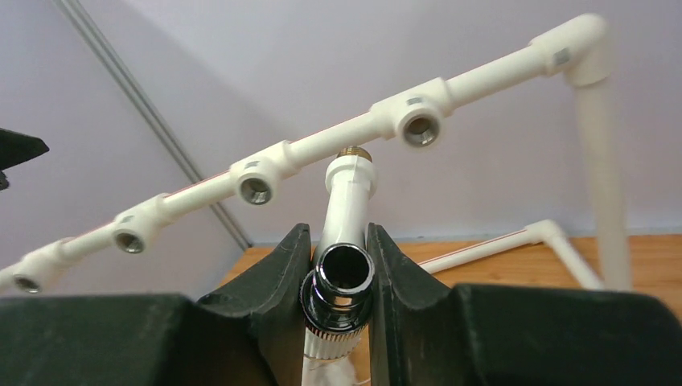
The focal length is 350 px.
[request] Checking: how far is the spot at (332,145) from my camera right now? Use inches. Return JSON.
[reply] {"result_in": 12.1}
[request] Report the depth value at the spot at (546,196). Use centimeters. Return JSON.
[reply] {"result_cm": 58.7}
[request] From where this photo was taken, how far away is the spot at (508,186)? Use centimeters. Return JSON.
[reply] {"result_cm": 60.5}
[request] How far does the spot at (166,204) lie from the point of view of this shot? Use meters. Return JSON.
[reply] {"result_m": 0.350}
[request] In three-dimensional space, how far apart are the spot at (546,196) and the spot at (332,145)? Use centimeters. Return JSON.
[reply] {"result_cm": 46.1}
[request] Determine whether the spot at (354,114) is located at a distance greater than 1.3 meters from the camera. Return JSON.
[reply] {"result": false}
